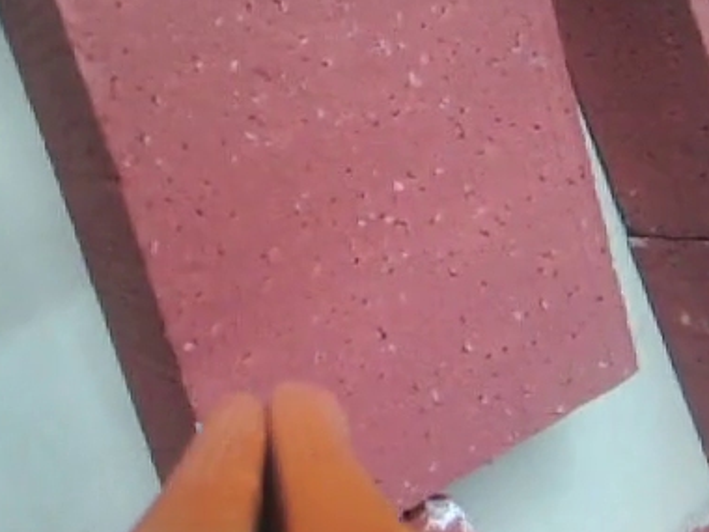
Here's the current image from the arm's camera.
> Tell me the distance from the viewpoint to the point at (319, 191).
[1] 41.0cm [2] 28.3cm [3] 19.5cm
3
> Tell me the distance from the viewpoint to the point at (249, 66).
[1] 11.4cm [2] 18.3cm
2
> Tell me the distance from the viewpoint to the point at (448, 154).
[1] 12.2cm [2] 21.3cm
2
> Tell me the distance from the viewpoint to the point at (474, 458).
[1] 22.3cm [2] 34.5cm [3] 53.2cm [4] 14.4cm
1
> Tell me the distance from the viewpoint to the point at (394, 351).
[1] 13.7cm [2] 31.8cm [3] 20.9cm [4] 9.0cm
3
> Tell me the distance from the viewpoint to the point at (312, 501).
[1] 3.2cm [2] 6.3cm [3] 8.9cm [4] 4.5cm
3
